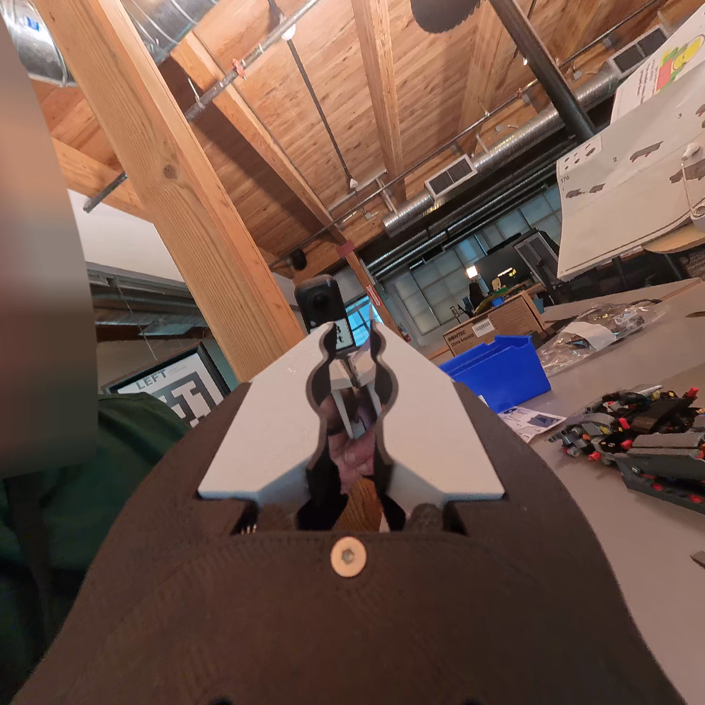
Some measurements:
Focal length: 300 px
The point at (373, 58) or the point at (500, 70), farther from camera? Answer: point at (500, 70)
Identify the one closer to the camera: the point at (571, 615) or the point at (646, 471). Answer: point at (571, 615)
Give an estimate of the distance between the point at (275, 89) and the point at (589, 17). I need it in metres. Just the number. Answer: 3.77
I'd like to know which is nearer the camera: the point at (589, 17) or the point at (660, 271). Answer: point at (660, 271)
